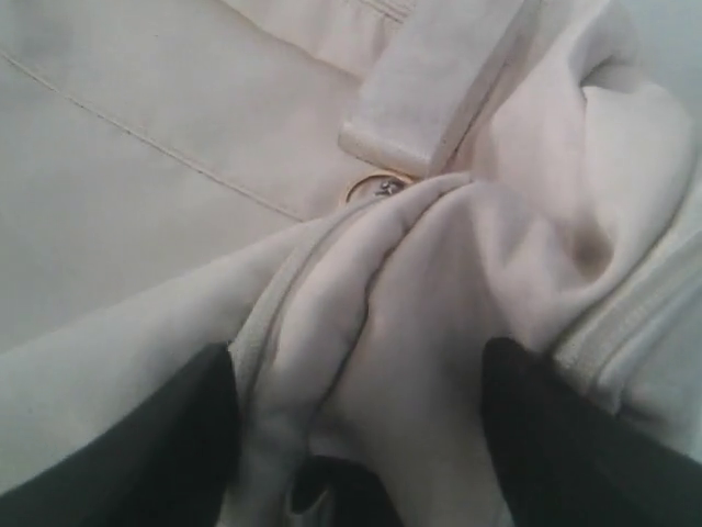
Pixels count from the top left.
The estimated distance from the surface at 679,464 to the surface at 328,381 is 0.062 meters.
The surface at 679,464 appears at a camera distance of 0.070 meters.
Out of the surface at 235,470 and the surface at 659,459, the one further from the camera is the surface at 235,470.
